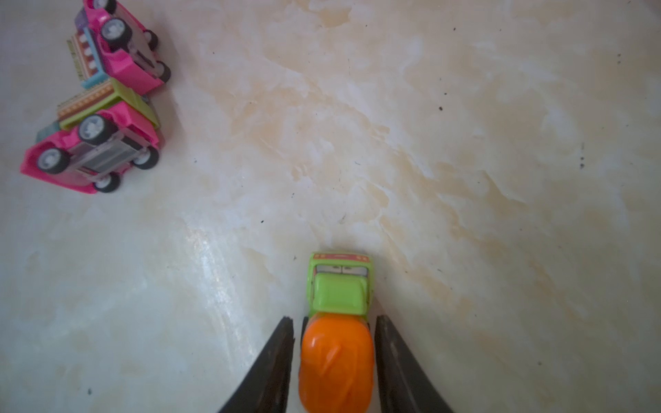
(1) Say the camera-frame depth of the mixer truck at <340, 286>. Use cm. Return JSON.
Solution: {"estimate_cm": 8.6}
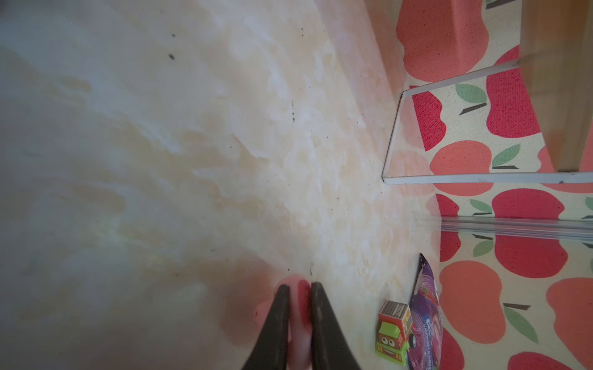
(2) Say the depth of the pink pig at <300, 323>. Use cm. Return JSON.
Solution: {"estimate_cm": 8.1}
